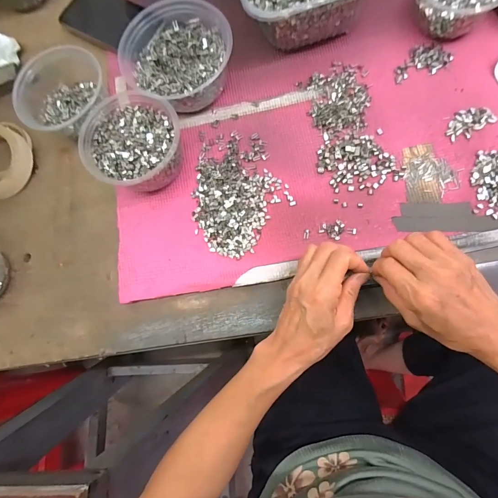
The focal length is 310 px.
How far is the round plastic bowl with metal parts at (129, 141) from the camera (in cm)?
37.9
